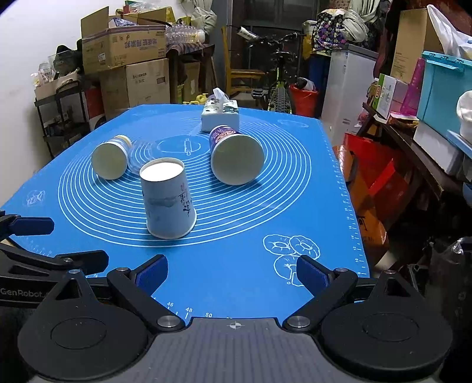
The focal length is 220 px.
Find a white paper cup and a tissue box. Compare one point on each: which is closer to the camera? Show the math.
White paper cup: pixel (171, 214), depth ≈ 23.8 cm
Tissue box: pixel (215, 115), depth ≈ 47.9 cm
Compare the depths: 23.8 < 47.9
Answer: white paper cup
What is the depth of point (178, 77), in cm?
133.0
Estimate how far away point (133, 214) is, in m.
0.285
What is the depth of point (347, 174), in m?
0.654
